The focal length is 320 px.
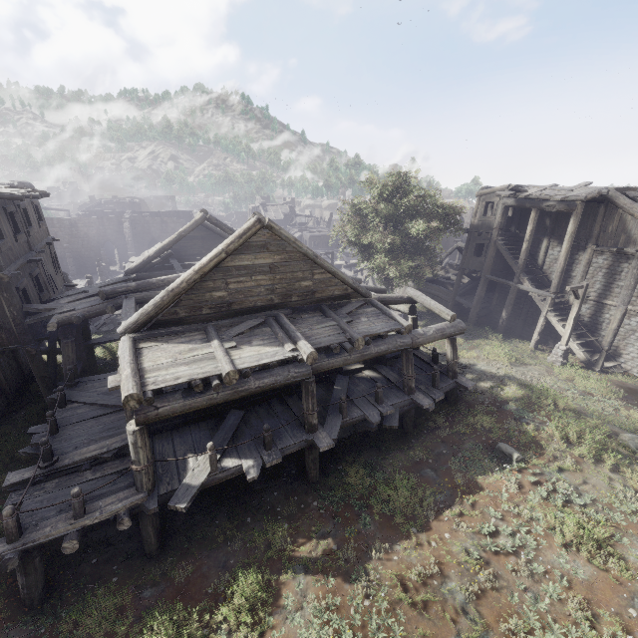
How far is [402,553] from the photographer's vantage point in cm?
782

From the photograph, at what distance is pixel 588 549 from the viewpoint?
23.9 feet

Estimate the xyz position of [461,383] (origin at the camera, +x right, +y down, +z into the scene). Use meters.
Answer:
(5.67, 2.57, 12.73)

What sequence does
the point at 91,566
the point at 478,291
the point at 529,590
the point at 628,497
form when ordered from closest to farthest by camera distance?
the point at 529,590
the point at 91,566
the point at 628,497
the point at 478,291

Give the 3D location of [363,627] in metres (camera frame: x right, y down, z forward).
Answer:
(0.90, 6.26, 6.47)

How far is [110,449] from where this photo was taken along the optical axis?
8953mm

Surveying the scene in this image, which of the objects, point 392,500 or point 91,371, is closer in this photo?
point 392,500

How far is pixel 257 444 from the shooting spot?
368 inches

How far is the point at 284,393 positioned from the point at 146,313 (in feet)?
17.0

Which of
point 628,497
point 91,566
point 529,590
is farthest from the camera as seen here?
point 628,497

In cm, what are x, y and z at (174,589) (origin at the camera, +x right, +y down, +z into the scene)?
(-337, 633, 746)

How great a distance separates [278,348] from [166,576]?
20.2ft

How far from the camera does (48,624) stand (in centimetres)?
672

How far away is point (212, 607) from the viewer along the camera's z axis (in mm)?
7059

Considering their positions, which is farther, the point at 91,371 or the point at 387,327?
the point at 91,371

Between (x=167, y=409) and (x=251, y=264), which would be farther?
(x=251, y=264)

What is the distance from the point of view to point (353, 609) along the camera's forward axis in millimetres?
6742

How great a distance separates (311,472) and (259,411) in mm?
2566

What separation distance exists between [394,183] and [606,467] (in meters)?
18.8

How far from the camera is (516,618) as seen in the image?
631 cm

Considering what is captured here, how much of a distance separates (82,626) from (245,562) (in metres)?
3.43

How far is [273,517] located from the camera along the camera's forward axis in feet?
30.2

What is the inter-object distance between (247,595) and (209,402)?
4.30 meters
